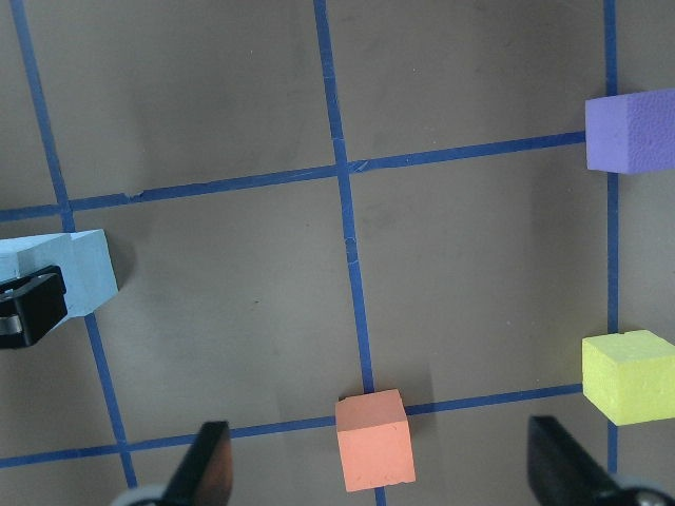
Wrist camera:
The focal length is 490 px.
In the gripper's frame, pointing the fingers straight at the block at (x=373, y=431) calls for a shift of 2 cm to the right and 12 cm down.
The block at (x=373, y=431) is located 28 cm from the end effector's fingertips.
